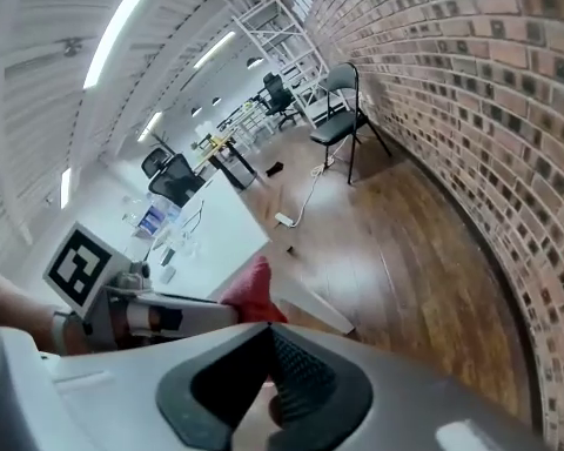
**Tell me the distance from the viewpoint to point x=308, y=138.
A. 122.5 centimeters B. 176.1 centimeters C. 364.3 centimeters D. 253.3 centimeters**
D

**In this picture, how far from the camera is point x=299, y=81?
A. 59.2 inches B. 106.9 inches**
B

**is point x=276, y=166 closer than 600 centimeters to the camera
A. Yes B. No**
A

